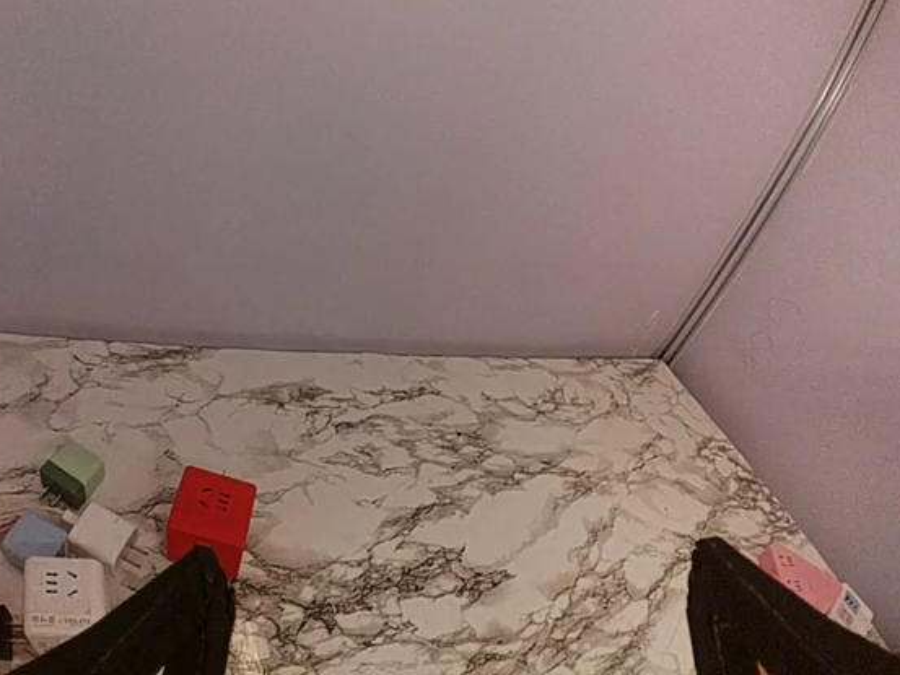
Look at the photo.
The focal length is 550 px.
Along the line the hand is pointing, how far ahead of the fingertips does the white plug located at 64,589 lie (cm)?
9.2 centimeters
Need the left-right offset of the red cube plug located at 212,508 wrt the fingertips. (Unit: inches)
left: 7.0 inches
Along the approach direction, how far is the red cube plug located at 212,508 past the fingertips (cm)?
19.9 centimeters
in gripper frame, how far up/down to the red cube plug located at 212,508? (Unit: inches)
down: 8.1 inches
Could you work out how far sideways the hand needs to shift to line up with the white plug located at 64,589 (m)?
left: 0.250 meters
